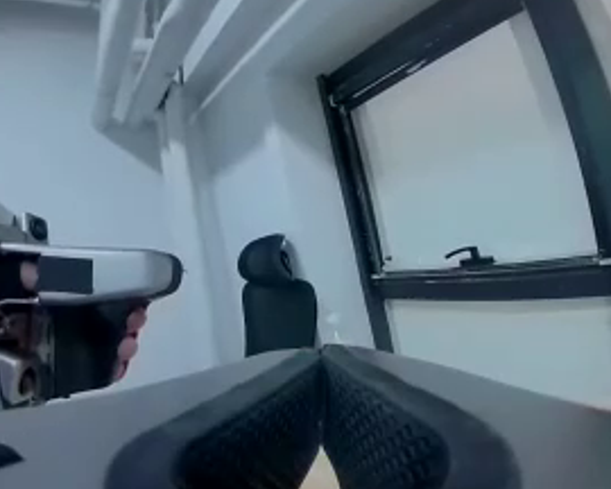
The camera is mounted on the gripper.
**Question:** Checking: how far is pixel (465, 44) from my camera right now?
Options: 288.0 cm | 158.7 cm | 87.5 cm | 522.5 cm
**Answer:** 87.5 cm

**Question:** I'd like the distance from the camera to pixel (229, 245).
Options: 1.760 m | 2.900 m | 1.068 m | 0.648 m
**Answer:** 1.760 m

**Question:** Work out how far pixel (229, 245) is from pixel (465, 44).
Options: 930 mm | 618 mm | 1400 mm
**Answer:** 1400 mm

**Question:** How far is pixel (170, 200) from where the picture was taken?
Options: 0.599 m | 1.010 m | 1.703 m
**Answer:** 1.703 m

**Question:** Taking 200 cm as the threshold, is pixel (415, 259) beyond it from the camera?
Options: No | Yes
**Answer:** No

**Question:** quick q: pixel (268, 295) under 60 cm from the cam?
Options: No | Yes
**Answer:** No

